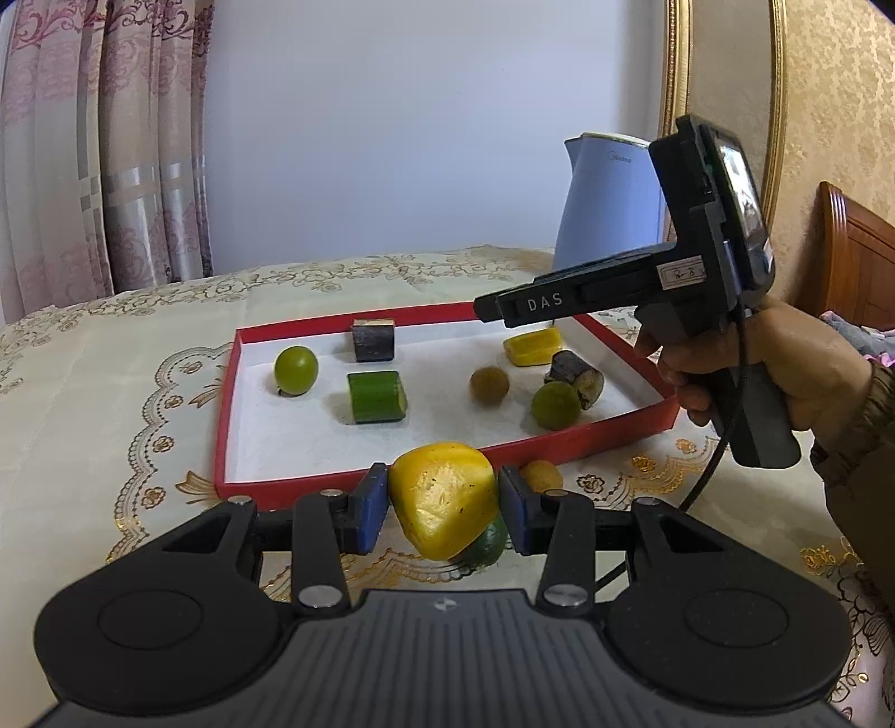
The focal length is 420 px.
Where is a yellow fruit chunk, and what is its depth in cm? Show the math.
Location: (442, 493)
Edge pixels: (426, 445), (466, 546)
Apparent size = √((466 - 426)² + (546 - 445)²) = 109 px
True size ≈ 3.8 cm
Distance from the camera = focal length · true size / apparent size = 420 · 3.8 / 109 = 14.6 cm
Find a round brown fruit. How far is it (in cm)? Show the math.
Location: (488, 383)
Edge pixels: (469, 386), (509, 386)
Apparent size = 509 - 469 = 40 px
True size ≈ 3.1 cm
Distance from the camera = focal length · true size / apparent size = 420 · 3.1 / 40 = 32.5 cm
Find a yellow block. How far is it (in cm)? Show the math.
Location: (532, 346)
Edge pixels: (506, 356), (562, 342)
Apparent size = √((562 - 506)² + (356 - 342)²) = 58 px
True size ≈ 5.1 cm
Distance from the camera = focal length · true size / apparent size = 420 · 5.1 / 58 = 36.9 cm
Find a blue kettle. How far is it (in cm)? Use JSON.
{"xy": [610, 207], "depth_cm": 48.5}
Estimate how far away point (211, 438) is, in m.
0.253
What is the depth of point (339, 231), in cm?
112.6
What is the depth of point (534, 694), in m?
0.040
